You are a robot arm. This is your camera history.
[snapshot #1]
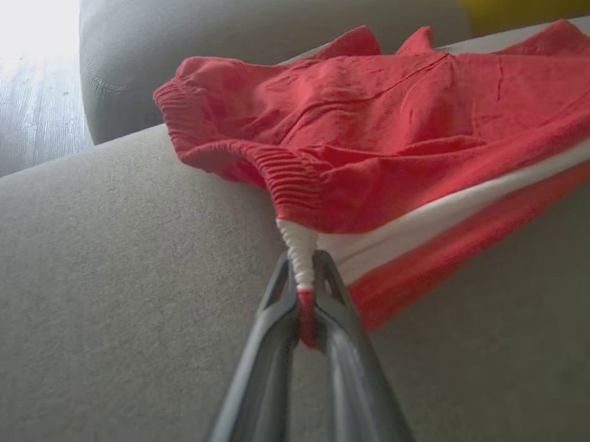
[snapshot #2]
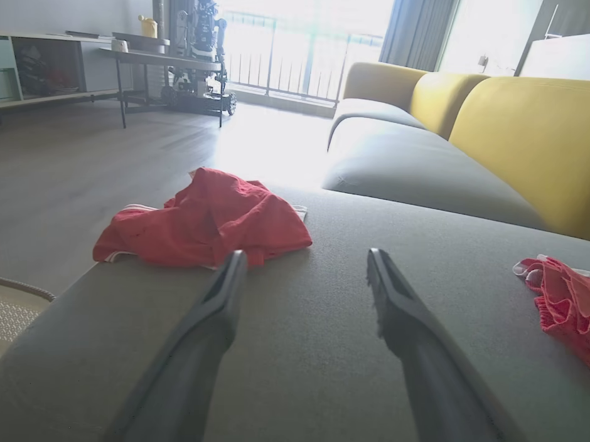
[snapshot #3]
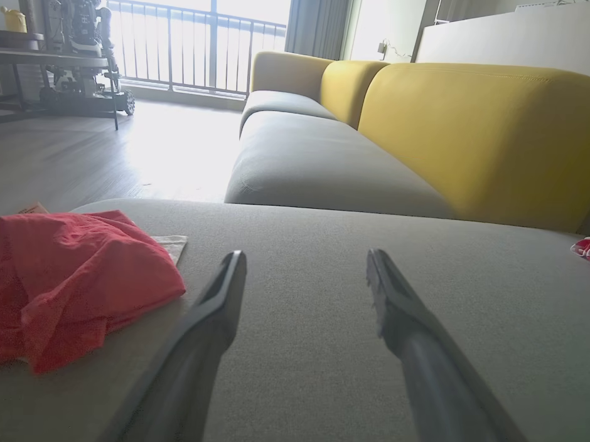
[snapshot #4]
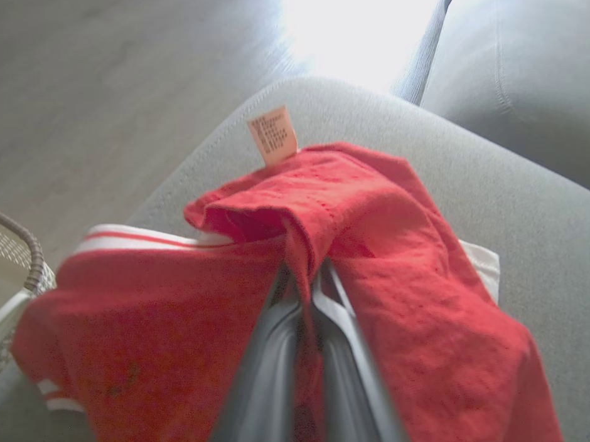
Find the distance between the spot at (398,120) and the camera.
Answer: 287 mm
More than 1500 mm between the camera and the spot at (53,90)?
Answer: no
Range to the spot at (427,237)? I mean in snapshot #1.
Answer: 145 mm
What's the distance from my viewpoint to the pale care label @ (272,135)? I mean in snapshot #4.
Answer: 198 mm
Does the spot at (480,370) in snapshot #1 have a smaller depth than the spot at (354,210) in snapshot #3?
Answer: yes
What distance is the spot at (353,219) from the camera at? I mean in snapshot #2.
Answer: 463 mm
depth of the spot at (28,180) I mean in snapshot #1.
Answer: 219 mm
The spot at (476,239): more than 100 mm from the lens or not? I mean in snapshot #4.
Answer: yes
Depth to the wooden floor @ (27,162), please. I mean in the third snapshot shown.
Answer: 1454 mm
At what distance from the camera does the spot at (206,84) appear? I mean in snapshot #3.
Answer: 3338 mm
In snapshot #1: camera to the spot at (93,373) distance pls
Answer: 135 mm
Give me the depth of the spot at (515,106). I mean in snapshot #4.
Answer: 435 mm
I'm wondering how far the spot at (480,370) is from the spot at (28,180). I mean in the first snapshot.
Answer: 297 mm
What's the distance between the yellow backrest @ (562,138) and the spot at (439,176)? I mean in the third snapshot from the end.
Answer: 336 mm
